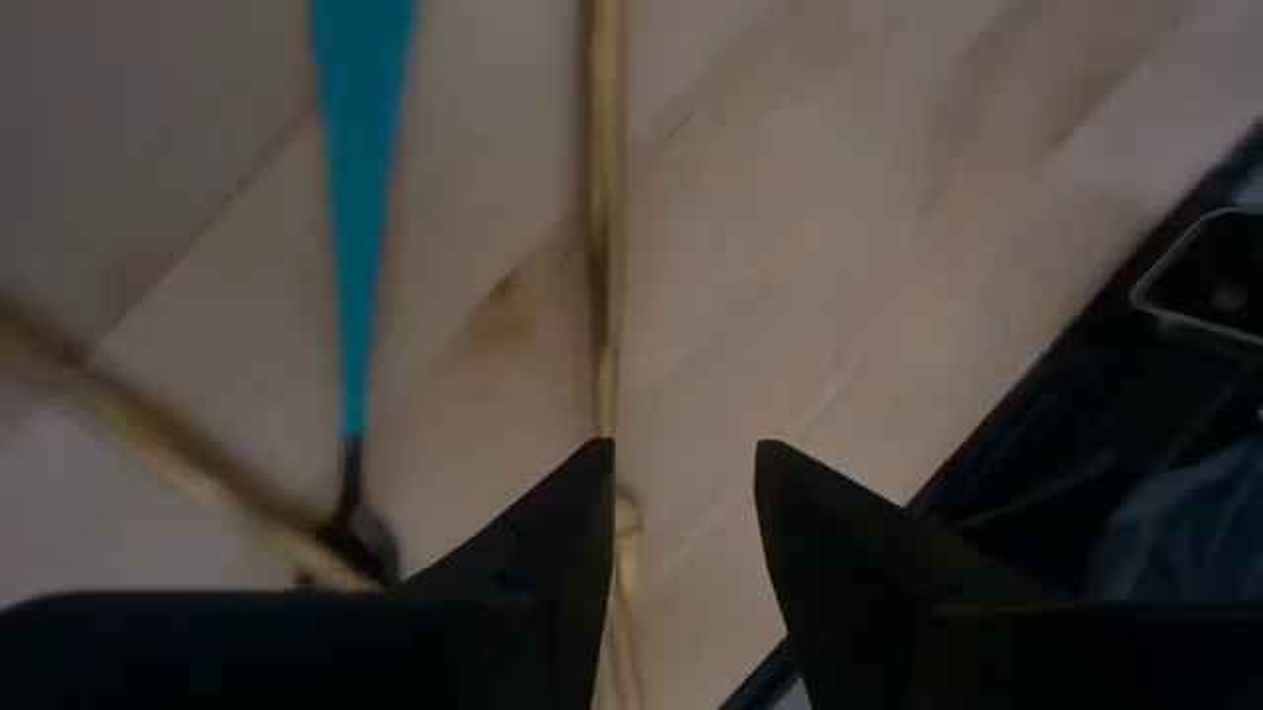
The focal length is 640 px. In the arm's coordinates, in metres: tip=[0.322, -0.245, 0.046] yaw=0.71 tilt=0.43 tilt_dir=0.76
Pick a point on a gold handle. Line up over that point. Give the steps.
Gold handle: pixel (604, 235)
Spot straight below the gripper: (590, 378)
Gap right in the picture ≈ 0.004 m
Gap up in the picture ≈ 0.034 m
Picture right, in the arm's axes = (cos(yaw), sin(yaw)) = (cos(0.71), sin(0.71)) = (0.758, 0.652)
Picture up, in the arm's axes = (-sin(yaw), cos(yaw)) = (-0.652, 0.758)
Move = gap right · picture right + gap up · picture up = 0.004 · (0.758, 0.652) + 0.034 · (-0.652, 0.758) = (-0.019, 0.028) m
Target = tip + move = (0.322, -0.245) + (-0.019, 0.028) = (0.303, -0.217) m
Length of the move = √((-0.019)² + 0.028²) = 0.034 m
Lined up already (within 0.02 m)? 0.034 ≥ 0.02, so no
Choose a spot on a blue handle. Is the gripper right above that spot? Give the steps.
Blue handle: pixel (360, 178)
Spot straight below the gripper: (590, 378)
Gap right in the picture ≈ -0.045 m
Gap up in the picture ≈ 0.048 m
Picture right, in the arm's axes = (cos(yaw), sin(yaw)) = (cos(0.71), sin(0.71)) = (0.758, 0.652)
Picture up, in the arm's axes = (-sin(yaw), cos(yaw)) = (-0.652, 0.758)
Move = gap right · picture right + gap up · picture up = -0.045 · (0.758, 0.652) + 0.048 · (-0.652, 0.758) = (-0.065, 0.007) m
Target = tip + move = (0.322, -0.245) + (-0.065, 0.007) = (0.257, -0.238) m
Length of the move = √((-0.065)² + 0.007²) = 0.065 m
Lined up (within 0.02 m)? 0.065 ≥ 0.02, so no
